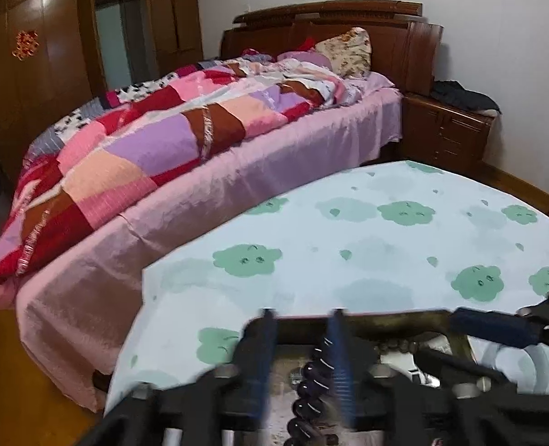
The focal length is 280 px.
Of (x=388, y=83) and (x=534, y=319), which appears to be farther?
(x=388, y=83)

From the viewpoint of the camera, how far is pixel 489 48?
102.4 centimetres

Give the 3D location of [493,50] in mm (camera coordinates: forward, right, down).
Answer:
(1009, 1235, -1071)

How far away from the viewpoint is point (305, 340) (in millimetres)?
187

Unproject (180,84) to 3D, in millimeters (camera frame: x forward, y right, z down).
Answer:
(1012, -400, -575)

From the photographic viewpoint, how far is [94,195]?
0.589 metres

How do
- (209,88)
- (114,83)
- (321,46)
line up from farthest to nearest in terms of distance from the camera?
(114,83)
(321,46)
(209,88)

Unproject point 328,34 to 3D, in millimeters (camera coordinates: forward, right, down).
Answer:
(1551, 328, -1287)

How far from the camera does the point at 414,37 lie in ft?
3.923

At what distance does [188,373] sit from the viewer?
177 mm

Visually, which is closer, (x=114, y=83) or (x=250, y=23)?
(x=250, y=23)

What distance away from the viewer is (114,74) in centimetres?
279.7

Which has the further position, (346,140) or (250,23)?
(250,23)

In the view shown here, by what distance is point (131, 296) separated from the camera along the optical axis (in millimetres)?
642

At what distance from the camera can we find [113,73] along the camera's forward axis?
2780 mm

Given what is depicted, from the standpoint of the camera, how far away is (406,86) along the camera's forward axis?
53.89 inches

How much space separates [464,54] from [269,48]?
144.4 centimetres

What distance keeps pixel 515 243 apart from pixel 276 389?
30.8cm

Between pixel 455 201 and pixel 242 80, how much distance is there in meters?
1.097

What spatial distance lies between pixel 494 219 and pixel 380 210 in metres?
0.158

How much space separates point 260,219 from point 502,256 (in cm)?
27.9

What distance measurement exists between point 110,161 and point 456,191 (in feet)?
2.496

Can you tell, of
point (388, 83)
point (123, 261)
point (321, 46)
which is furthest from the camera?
point (321, 46)
